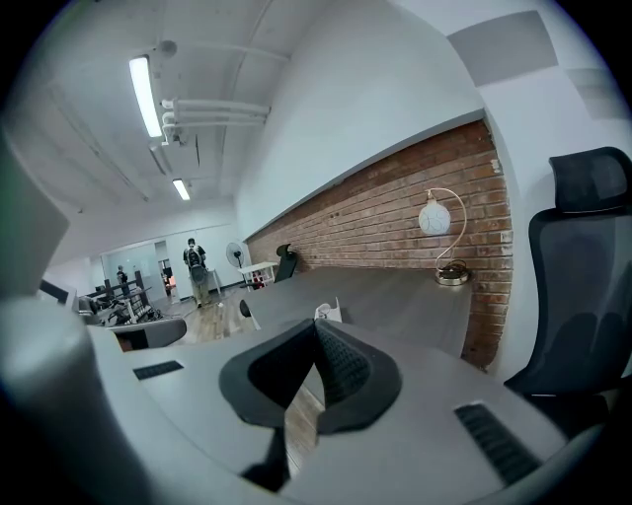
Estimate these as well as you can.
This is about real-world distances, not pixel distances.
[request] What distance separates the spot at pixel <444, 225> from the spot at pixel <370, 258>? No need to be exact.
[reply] Close to 23 in.
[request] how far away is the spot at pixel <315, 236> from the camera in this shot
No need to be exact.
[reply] 60 in or so.
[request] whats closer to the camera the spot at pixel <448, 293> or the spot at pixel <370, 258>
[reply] The spot at pixel <448, 293>, it seems.
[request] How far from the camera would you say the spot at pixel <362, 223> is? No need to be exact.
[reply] Somewhere near 40 in.
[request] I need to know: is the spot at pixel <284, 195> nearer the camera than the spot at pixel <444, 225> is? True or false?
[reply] false
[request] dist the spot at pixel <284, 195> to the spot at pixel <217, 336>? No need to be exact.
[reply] 84 in
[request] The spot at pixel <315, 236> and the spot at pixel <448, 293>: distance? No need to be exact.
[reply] Estimated: 49 in.
